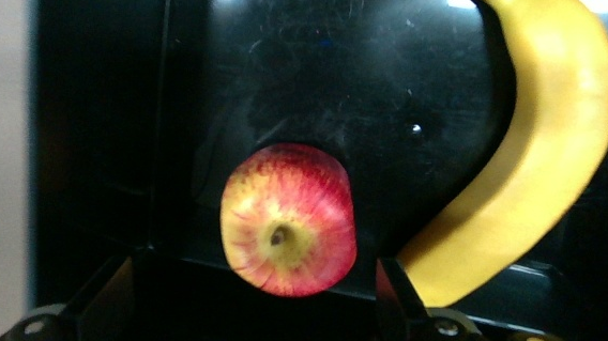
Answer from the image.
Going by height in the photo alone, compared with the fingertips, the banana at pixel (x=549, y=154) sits higher.
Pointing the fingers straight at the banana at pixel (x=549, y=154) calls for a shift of 13cm to the right and 5cm up.
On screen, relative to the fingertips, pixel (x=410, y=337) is lower.
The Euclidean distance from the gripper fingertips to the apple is 3cm.
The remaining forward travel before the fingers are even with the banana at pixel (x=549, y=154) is 3cm.
